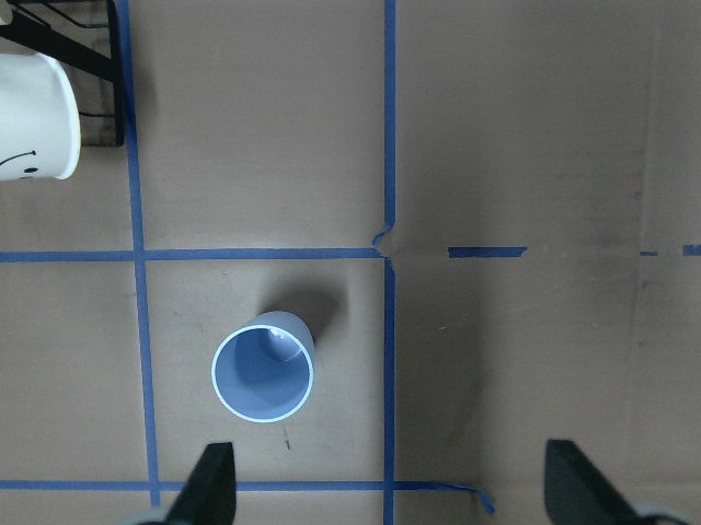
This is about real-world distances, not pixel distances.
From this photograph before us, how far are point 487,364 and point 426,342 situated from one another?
64 millimetres

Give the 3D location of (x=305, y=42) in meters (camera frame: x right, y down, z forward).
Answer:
(-0.045, -0.198, 0.456)

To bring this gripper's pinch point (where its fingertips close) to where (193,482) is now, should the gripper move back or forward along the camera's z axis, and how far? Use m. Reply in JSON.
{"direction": "back", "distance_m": 0.040}

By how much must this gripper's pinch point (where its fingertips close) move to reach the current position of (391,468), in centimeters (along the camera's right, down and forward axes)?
(2.5, 15.2, 35.3)

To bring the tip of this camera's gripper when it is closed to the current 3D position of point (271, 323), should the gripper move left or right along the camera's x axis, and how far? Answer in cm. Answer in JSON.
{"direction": "left", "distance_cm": 7.9}

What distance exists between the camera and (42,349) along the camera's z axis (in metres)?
0.499

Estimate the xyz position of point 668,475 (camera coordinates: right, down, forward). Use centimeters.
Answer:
(31.8, 21.7, 51.1)

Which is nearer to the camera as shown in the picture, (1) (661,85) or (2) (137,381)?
(1) (661,85)

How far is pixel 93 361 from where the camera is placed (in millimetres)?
500

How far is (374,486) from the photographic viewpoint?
1.695 feet

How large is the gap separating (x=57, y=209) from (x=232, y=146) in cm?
17.8

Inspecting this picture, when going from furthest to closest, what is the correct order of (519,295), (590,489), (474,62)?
(519,295) > (474,62) > (590,489)

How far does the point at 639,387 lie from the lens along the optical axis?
0.498 m

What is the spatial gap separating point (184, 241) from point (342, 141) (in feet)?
0.580

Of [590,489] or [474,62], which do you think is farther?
[474,62]

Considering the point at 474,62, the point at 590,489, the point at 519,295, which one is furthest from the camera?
the point at 519,295

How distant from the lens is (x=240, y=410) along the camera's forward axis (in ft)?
1.332

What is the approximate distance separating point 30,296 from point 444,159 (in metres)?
0.419

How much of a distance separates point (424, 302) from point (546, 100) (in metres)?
0.217

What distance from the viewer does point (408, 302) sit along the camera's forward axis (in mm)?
489

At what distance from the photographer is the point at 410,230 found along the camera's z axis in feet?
1.571

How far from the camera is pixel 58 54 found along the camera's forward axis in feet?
1.200

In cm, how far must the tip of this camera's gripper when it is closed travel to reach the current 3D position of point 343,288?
33.0

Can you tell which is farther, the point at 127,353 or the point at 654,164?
the point at 127,353

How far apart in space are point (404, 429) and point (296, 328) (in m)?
0.171

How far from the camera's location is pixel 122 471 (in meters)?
0.516

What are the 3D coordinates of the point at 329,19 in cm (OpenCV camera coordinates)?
(-2.3, -21.7, 45.2)
